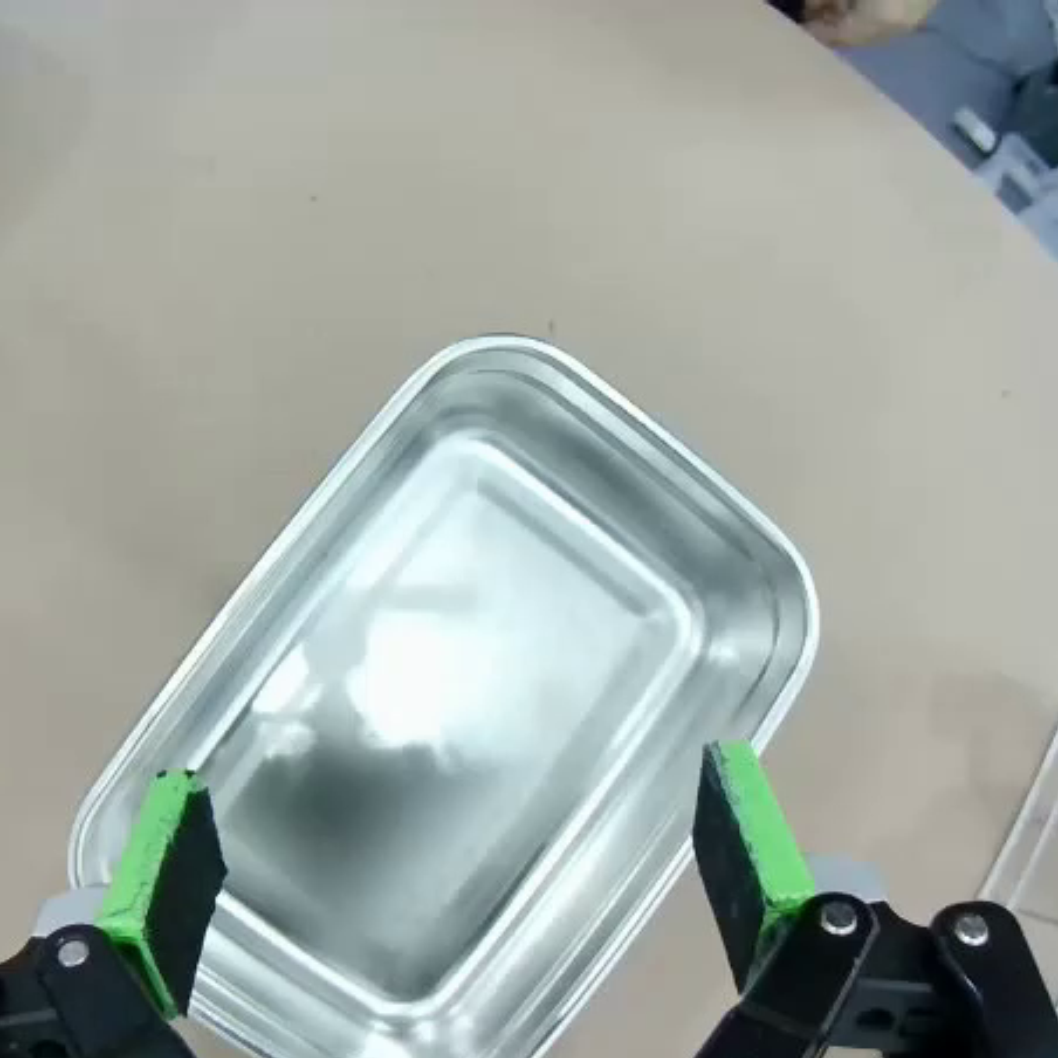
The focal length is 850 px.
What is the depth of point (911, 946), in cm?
8.7
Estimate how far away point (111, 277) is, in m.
0.247
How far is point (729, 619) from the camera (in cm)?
25.6
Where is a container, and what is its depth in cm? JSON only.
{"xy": [448, 708], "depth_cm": 25.0}
